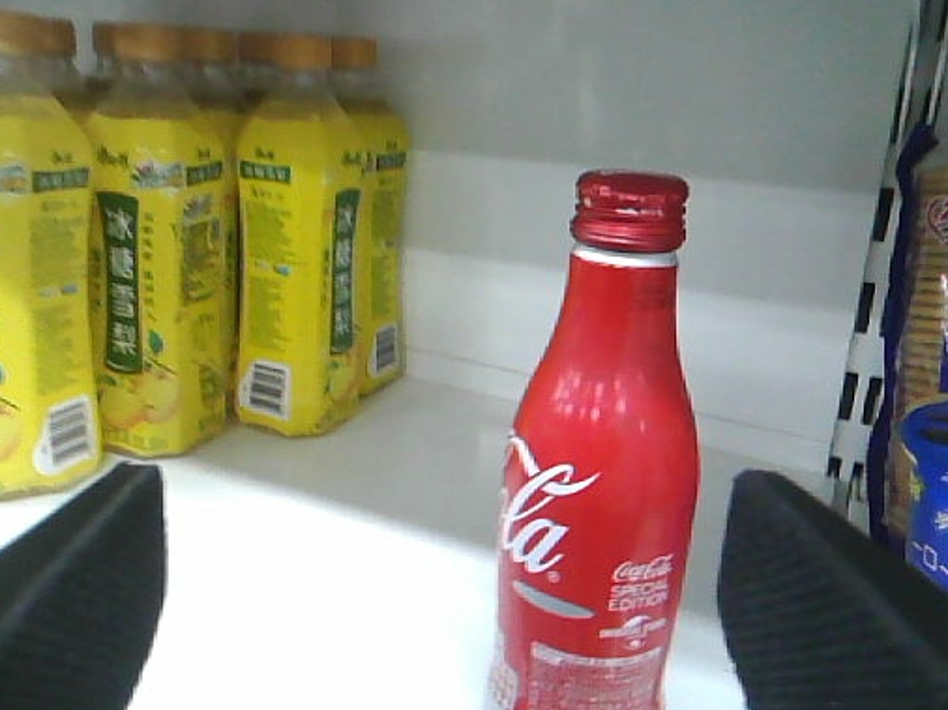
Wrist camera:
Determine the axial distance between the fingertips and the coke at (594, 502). 0.094 meters
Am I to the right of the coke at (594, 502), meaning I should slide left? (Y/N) N
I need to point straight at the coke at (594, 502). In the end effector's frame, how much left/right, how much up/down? 0.037 meters to the right and 0.058 meters down
